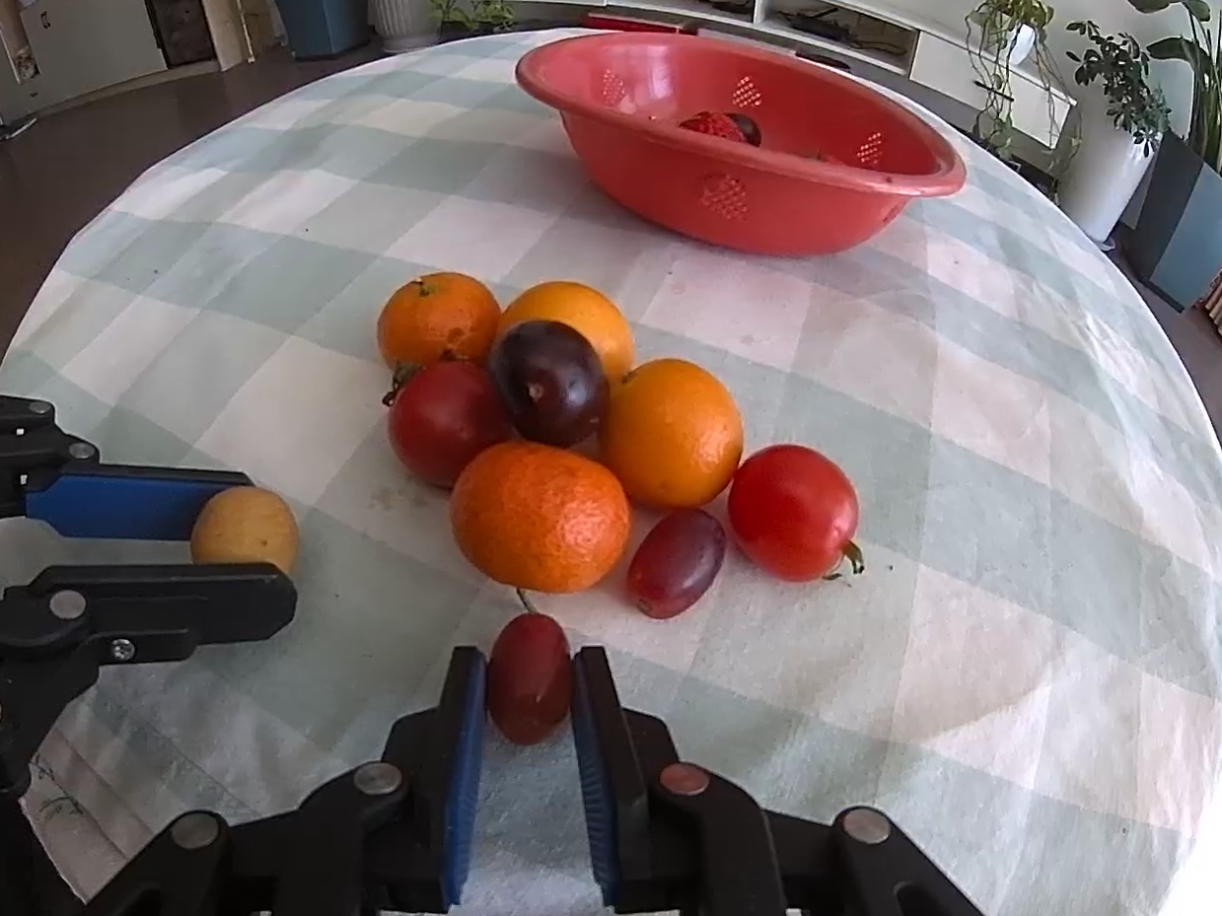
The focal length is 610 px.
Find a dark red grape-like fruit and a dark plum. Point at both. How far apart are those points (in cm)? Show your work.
Dark red grape-like fruit: at (677, 564), depth: about 13.1 cm
Dark plum: at (550, 382), depth: about 12.2 cm
Offset across the image: about 4.8 cm
Depth offset = 13.1 - 12.2 = 0.9 cm
Straight-line distance = sqrt(offset across the image^2 + depth offset^2) = sqrt(4.8^2 + 0.9^2) = 4.9 cm
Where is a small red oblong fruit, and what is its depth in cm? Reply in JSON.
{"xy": [529, 689], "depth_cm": 11.6}
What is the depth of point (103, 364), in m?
0.20
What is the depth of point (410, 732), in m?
0.10
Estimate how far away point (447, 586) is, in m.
0.15
